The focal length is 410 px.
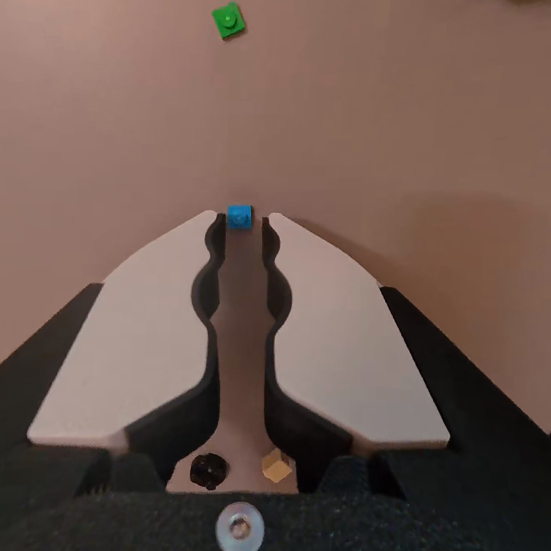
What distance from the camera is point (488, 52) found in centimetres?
13.4

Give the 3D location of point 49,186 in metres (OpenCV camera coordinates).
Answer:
(-0.081, -0.032, 0.139)

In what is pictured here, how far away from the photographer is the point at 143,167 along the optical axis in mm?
139

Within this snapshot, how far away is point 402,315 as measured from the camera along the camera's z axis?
0.294ft

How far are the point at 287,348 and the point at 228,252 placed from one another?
0.257 ft

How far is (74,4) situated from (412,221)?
5.29 inches

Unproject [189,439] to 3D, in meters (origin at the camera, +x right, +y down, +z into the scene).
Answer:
(-0.016, 0.028, 0.073)

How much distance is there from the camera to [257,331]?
16.5 cm

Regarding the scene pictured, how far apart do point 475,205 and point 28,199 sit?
0.161 meters

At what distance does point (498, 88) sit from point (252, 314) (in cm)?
11.6

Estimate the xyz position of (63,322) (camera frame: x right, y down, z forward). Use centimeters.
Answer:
(-4.3, 0.9, 8.1)

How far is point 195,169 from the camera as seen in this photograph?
0.140 metres

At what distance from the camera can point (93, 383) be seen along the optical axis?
70mm

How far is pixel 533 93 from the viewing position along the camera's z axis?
13.9 centimetres

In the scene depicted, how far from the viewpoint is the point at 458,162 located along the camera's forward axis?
0.479 feet

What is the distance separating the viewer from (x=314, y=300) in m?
0.092
